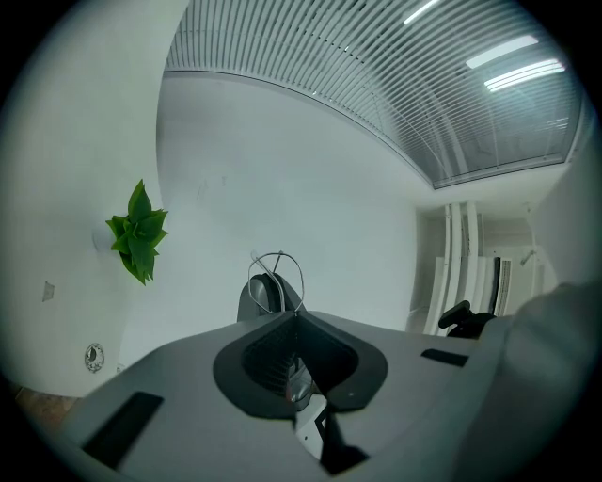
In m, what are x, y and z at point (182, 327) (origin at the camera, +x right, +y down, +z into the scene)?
(-0.490, 0.358, 0.431)

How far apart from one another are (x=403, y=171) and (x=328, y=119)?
61.2 centimetres

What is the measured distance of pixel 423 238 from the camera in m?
1.331

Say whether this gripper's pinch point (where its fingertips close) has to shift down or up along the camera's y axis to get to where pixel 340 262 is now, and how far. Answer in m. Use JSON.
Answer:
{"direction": "down", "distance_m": 0.066}

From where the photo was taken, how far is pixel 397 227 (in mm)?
1044

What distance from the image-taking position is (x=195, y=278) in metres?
0.472

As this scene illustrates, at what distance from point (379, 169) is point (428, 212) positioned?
3.484 ft

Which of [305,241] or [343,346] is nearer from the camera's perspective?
[343,346]

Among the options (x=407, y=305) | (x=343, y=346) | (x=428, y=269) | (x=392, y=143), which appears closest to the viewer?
(x=343, y=346)

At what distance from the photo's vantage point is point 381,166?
0.739 metres

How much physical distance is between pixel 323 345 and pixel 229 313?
594 mm

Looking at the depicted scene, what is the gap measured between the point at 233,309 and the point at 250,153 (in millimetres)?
686

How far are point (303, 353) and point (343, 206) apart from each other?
2.578 feet

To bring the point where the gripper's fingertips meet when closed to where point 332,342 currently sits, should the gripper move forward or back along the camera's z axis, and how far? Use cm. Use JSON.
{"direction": "back", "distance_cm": 3.9}

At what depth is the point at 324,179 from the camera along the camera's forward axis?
0.731m

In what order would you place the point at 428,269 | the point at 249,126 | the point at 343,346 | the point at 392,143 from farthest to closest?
1. the point at 428,269
2. the point at 392,143
3. the point at 249,126
4. the point at 343,346

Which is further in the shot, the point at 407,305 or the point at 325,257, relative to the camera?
the point at 407,305

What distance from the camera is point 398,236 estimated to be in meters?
1.050

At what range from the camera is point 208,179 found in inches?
19.61

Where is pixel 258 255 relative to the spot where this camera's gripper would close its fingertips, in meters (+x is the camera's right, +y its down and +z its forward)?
(-0.191, 0.009, 0.473)

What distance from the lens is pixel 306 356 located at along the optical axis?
0.293 ft

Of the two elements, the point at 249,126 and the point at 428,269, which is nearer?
the point at 249,126

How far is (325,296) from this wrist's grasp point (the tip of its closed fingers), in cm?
66.8

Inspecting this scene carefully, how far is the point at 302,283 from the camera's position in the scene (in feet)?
2.156

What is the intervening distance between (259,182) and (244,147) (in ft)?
0.607

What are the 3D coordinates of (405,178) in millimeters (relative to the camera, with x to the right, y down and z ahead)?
(727, -436, 813)

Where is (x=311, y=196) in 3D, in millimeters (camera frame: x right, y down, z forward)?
(52, -225, 696)
